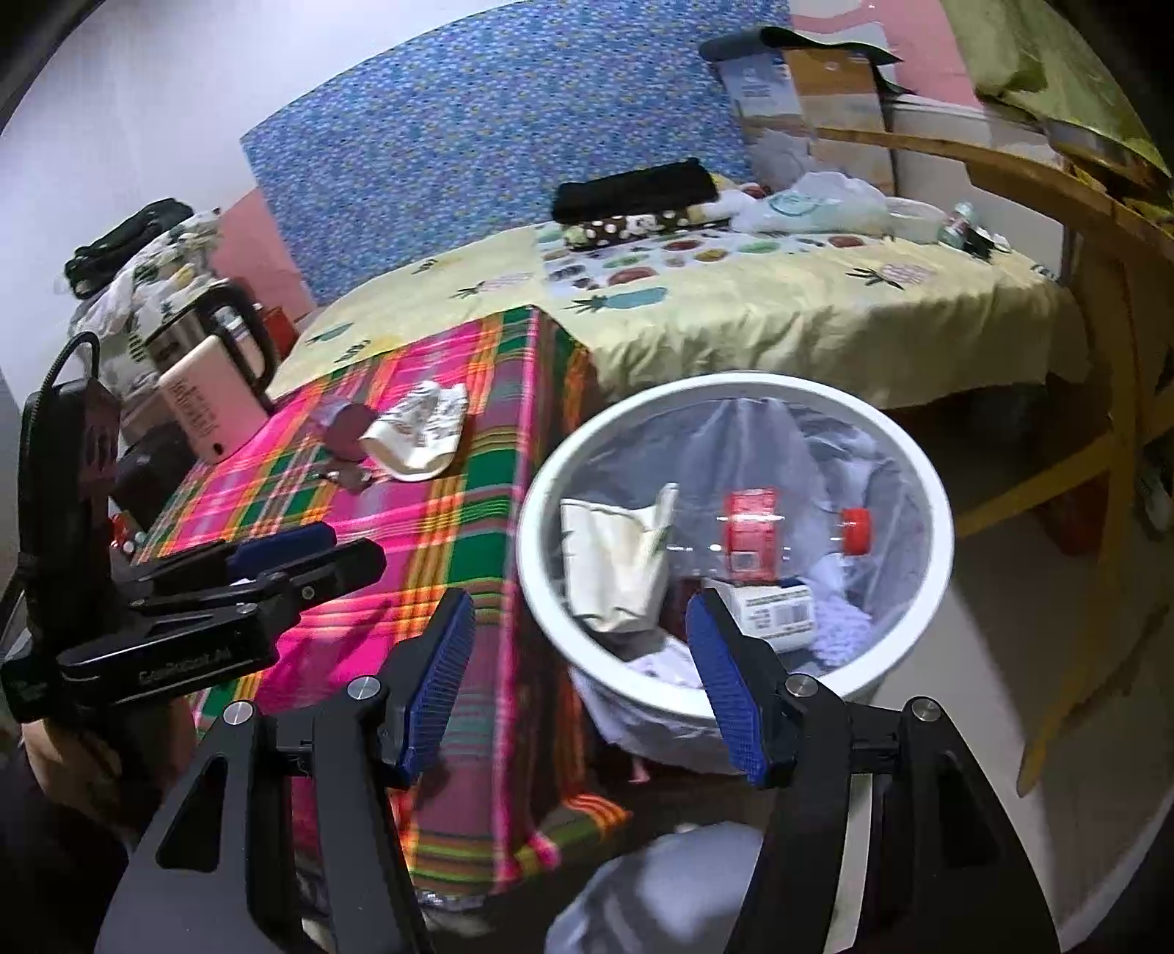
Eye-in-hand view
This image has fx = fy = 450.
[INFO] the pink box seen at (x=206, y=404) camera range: 445mm
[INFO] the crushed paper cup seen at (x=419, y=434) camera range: 331mm
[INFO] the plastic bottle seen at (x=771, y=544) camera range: 241mm
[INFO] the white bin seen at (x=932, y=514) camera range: 175mm
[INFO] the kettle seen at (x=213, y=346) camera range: 434mm
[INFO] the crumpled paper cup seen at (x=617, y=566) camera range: 251mm
